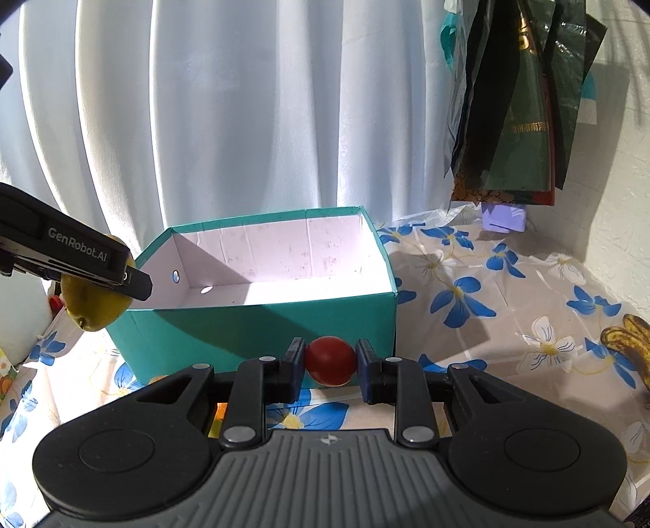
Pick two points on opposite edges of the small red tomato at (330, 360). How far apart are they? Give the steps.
Actual span ≈ 2.1 cm
Opposite edges: (330, 336), (330, 386)
Span in the image = 386 - 336 = 50 px
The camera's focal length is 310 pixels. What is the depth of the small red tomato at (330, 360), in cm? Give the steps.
Depth = focal length * actual span / span in the image = 310 * 2.1 / 50 = 13.0 cm
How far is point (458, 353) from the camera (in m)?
0.303
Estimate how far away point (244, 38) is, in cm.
38.4
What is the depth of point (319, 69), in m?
0.440
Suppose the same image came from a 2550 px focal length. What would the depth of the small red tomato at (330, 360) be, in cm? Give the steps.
Depth = focal length * actual span / span in the image = 2550 * 2.1 / 50 = 107.1 cm
